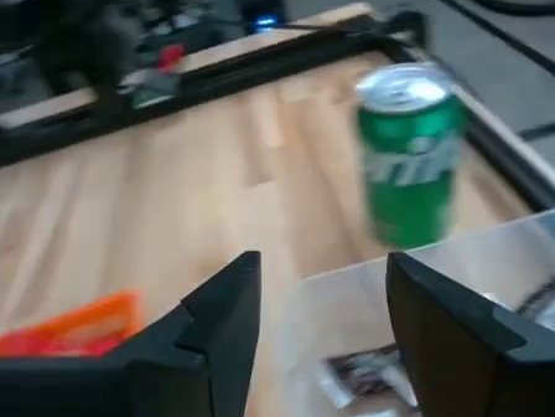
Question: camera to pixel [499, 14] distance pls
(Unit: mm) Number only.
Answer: 2309

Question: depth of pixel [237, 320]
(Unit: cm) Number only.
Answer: 7.8

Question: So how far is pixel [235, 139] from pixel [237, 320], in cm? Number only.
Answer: 40.5

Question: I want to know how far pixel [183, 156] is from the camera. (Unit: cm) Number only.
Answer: 47.0

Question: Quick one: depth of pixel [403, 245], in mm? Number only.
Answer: 291

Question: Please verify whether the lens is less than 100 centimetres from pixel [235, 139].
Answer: yes

